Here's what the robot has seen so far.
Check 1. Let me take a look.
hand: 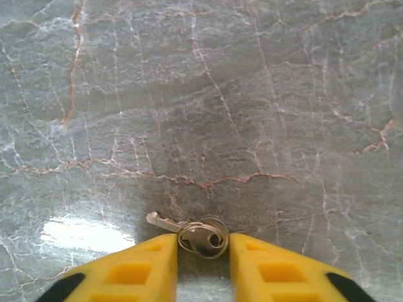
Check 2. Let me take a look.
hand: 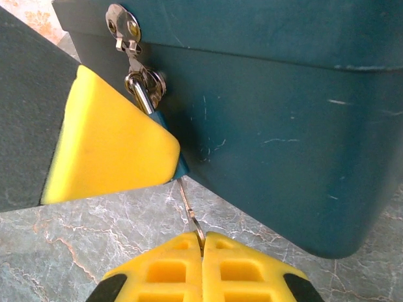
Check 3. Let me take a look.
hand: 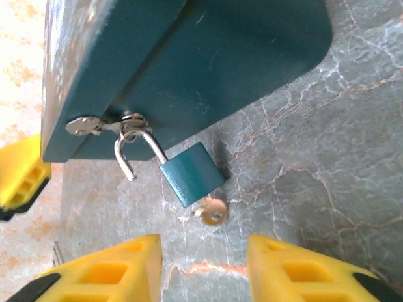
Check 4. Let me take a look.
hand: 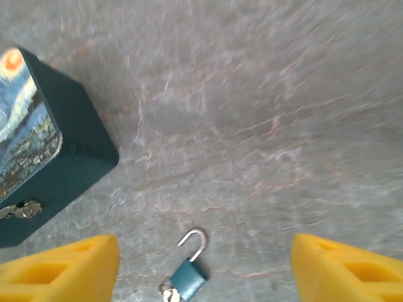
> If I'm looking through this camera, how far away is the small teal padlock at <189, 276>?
8.1 in
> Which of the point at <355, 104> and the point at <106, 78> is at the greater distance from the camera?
the point at <106, 78>
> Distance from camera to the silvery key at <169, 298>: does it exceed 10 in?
nope
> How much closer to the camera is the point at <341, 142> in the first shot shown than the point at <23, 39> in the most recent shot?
10.5 in
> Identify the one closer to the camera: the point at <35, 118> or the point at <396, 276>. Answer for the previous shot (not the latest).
the point at <396, 276>
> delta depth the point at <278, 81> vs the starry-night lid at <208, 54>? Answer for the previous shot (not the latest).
0.8 in
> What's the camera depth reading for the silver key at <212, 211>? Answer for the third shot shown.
5.1 in
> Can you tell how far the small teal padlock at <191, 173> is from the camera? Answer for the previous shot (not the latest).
4.7 in
